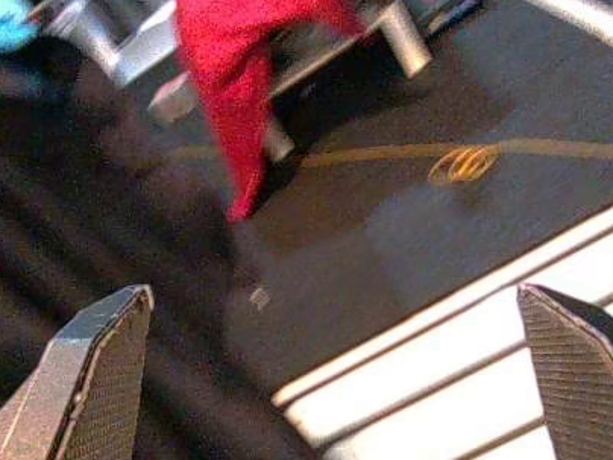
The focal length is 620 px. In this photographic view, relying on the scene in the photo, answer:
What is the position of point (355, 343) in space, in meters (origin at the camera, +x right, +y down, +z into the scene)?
(0.086, 0.204, 1.127)

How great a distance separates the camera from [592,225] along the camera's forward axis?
1041mm

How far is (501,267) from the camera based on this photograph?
3.529 feet

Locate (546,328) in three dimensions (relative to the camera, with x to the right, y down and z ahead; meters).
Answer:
(0.040, 0.016, 0.106)

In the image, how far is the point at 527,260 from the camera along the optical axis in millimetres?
1058

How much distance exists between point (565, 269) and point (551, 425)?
970 millimetres

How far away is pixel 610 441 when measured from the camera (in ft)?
0.280

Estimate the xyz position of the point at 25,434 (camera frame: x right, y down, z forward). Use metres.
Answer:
(-0.033, 0.024, 0.073)

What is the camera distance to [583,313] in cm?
9.9

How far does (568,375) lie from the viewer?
0.323 ft

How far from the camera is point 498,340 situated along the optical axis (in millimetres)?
974

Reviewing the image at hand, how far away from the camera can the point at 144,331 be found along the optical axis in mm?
108

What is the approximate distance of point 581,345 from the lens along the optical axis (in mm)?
94
